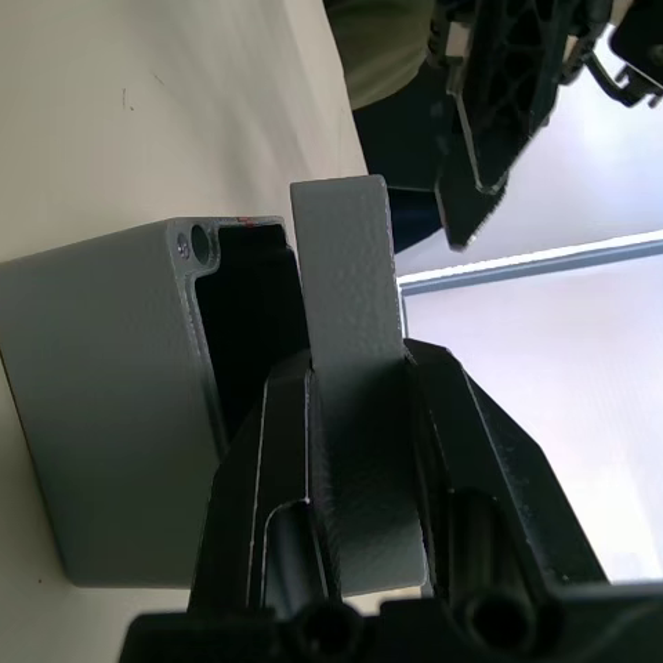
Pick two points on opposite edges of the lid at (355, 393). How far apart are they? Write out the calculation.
Actual span ≈ 7.1 cm
Opposite edges: (334, 179), (375, 590)
Apparent span = √((375 − 334)² + (590 − 179)²) = 413 px
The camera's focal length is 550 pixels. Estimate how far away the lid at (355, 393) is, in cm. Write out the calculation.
Depth = focal length × actual span ÷ apparent span = 550 × 7.1 ÷ 413 = 9.5 cm
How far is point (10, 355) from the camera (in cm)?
10.4
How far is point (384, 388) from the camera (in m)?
0.091
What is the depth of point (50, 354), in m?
0.102
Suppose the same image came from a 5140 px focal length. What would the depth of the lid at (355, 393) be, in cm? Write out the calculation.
Depth = focal length × actual span ÷ apparent span = 5140 × 7.1 ÷ 413 = 88.4 cm
